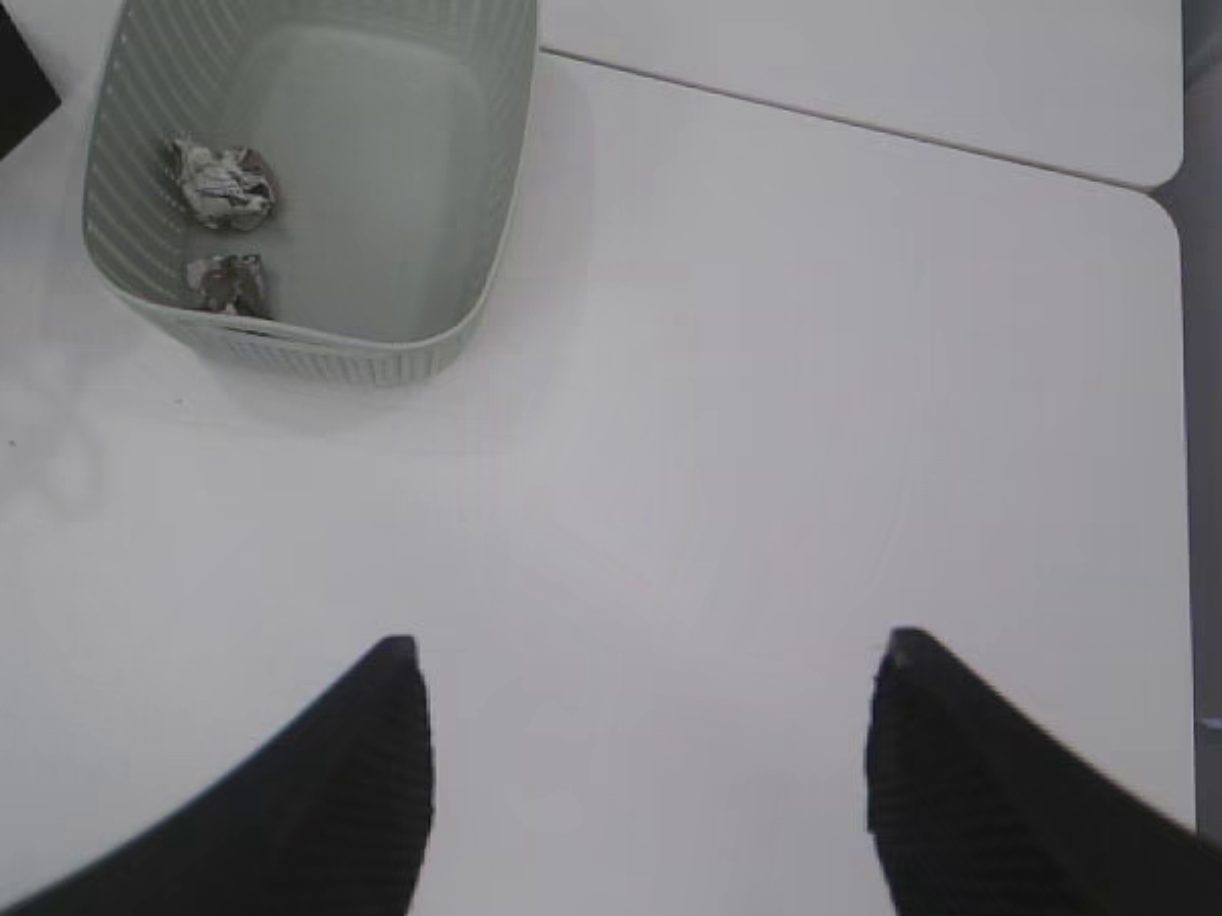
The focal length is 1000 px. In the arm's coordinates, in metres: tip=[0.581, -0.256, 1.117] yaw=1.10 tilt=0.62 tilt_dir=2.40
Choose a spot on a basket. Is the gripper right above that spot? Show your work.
Basket: pixel (309, 347)
Spot straight below the gripper: (491, 633)
Error right in the picture: about -0.074 m
Error up in the picture: about 0.107 m
Picture right, in the arm's axes = (cos(yaw), sin(yaw)) = (cos(1.10), sin(1.10)) = (0.454, 0.891)
Picture up, in the arm's axes = (-sin(yaw), cos(yaw)) = (-0.891, 0.454)
Move = error right * picture right + error up * picture up = -0.074 * (0.454, 0.891) + 0.107 * (-0.891, 0.454) = (-0.129, -0.017) m
Target = tip + move = (0.581, -0.256) + (-0.129, -0.017) = (0.452, -0.273) m
Distance to move = sqrt((-0.129)^2 + (-0.017)^2) = 0.130 m
Lined up (within 0.02 m)? 0.130 >= 0.02, so no
